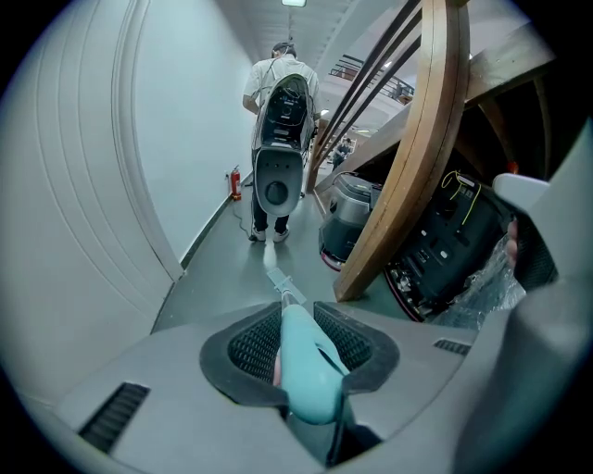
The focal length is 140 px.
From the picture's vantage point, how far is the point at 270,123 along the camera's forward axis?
31.09 inches

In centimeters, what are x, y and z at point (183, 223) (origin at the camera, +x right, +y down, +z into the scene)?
(-99.8, -10.7, 104.3)

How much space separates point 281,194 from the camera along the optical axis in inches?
43.53

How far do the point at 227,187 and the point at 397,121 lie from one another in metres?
2.179

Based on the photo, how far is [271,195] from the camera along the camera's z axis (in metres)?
1.080

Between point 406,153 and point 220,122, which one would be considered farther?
point 220,122

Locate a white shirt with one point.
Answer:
(275, 81)

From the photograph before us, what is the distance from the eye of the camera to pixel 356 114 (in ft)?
3.363

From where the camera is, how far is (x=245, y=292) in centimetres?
103.5

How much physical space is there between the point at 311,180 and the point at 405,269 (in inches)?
92.08

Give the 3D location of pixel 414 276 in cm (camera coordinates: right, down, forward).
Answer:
(106.9, 37.0, 102.1)

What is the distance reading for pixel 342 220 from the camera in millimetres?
1107

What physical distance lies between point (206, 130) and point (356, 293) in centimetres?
205.2

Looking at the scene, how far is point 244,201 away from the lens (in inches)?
87.92

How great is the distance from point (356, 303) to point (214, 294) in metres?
1.167

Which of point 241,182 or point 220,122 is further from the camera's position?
point 241,182

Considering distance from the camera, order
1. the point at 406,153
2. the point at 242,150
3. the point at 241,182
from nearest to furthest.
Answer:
the point at 406,153
the point at 242,150
the point at 241,182

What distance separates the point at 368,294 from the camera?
3.785 feet
